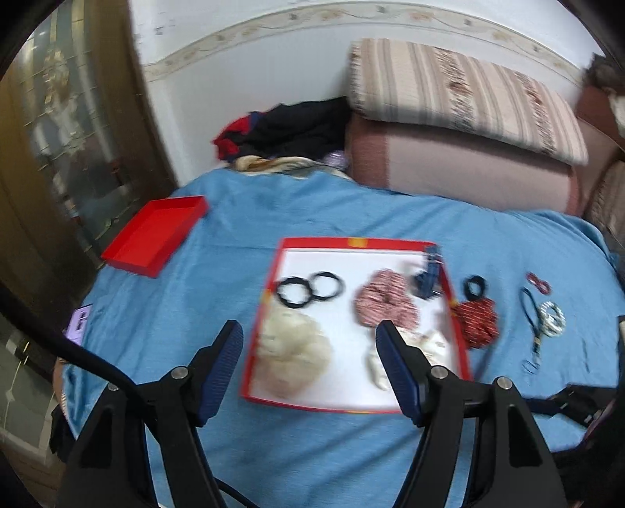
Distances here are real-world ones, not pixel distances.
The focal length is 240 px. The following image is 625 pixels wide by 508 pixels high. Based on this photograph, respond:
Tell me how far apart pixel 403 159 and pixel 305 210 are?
0.281 m

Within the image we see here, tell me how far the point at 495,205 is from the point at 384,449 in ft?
2.088

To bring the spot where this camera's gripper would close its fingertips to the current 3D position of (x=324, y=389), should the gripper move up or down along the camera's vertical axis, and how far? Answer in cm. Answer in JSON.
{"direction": "down", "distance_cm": 11.0}

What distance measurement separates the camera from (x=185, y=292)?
0.373 m

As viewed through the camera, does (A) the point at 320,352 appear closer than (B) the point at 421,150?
Yes

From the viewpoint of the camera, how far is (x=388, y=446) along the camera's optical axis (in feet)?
0.625

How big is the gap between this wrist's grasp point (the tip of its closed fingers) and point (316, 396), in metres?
0.161

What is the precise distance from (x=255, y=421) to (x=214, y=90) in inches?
41.14

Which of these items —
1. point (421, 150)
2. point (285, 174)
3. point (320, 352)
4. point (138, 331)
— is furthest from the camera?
point (285, 174)

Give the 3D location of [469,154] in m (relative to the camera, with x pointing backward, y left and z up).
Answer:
(-0.459, -0.395, 0.270)

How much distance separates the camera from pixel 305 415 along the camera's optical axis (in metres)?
0.228

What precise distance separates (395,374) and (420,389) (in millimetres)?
17

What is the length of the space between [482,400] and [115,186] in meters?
1.094

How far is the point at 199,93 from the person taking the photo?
0.733m

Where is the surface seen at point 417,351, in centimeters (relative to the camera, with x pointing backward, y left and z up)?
(-8.5, -4.3, -3.5)

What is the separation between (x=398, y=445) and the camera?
19.0 centimetres

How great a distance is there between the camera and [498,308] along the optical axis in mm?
279

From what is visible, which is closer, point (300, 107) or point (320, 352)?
point (320, 352)

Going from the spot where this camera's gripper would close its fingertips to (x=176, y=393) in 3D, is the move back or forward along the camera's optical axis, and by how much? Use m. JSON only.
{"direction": "back", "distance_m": 0.069}

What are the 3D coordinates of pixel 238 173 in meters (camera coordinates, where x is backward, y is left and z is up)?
(-0.616, 0.201, 0.248)

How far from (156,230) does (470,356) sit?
27.16 inches

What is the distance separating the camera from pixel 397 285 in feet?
0.986

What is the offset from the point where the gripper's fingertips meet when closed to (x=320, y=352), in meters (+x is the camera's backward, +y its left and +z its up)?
(-0.126, -0.011, -0.065)

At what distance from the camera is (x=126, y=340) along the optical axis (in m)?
0.304

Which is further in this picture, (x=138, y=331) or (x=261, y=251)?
(x=261, y=251)

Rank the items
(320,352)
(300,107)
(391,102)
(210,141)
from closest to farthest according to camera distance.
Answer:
(320,352) < (391,102) < (300,107) < (210,141)

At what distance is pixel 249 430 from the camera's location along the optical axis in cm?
21.6
